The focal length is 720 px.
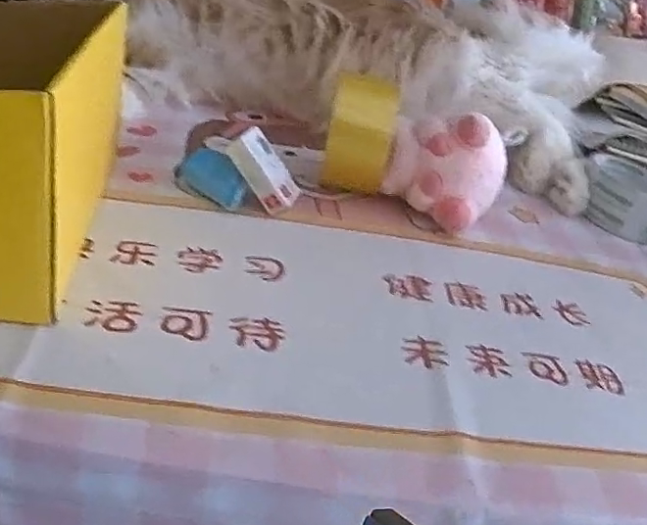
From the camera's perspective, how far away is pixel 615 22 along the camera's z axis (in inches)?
30.76

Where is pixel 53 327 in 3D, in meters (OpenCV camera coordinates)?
(-0.126, 0.030, 0.328)

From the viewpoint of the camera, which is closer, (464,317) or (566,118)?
(464,317)

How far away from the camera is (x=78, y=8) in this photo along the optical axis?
0.440 metres

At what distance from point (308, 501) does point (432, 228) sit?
0.854 feet

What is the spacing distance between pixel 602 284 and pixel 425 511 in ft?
0.872

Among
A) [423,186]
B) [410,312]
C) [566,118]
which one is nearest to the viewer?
[410,312]

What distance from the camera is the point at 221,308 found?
369 millimetres

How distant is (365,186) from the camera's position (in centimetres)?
50.3

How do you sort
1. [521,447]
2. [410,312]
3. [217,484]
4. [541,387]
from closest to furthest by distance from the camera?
[217,484], [521,447], [541,387], [410,312]

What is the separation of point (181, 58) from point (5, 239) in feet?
1.159

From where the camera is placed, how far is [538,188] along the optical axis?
598 mm

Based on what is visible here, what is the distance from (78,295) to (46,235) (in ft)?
0.195

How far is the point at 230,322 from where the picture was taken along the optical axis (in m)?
0.359

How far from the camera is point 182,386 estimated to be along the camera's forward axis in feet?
1.024

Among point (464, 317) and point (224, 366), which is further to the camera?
point (464, 317)

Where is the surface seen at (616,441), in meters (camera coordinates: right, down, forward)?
(0.151, 0.084, 0.342)

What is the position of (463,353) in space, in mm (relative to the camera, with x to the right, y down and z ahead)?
(74, 46, 378)

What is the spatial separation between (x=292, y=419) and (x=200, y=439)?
0.043m

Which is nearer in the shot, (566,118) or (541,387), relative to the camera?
(541,387)

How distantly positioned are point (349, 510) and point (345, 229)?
223 mm

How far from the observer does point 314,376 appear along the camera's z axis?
0.337m

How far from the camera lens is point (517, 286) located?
458 millimetres
